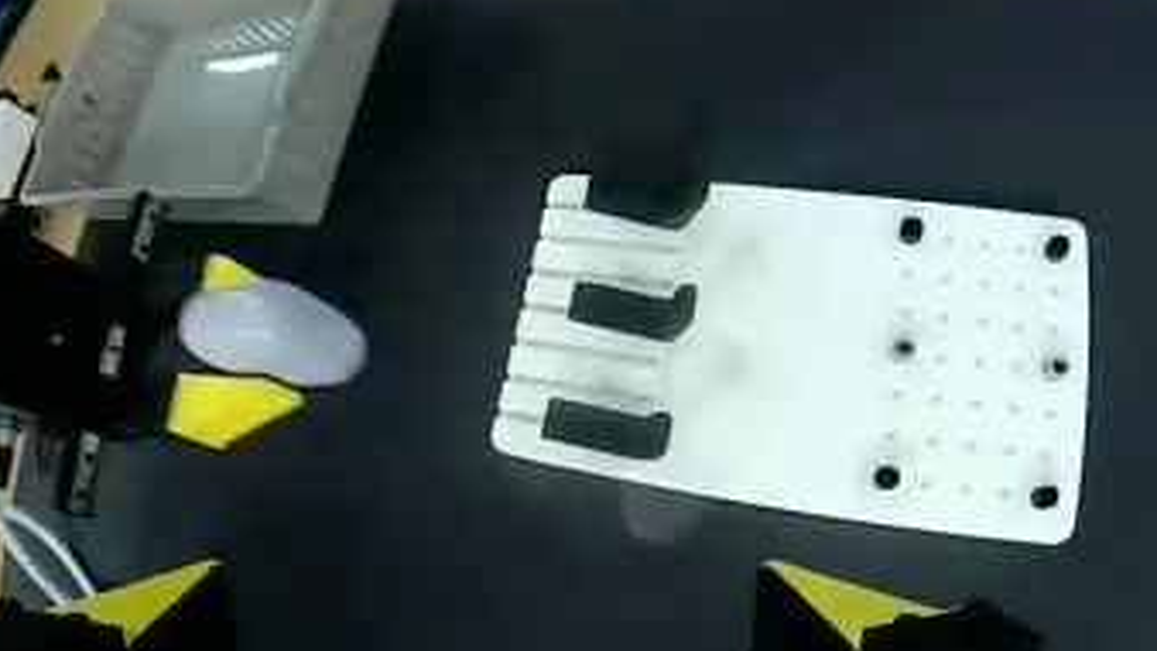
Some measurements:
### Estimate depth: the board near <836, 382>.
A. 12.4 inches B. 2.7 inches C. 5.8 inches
A. 12.4 inches

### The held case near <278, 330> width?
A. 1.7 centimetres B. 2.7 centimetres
B. 2.7 centimetres

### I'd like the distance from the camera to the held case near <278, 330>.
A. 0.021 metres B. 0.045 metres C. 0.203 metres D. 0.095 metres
C. 0.203 metres

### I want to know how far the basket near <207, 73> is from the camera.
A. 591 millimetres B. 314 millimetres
A. 591 millimetres

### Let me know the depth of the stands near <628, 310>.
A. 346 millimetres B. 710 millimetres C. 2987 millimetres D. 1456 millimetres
A. 346 millimetres

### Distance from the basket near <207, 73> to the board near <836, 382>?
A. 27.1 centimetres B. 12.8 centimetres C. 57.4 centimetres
C. 57.4 centimetres

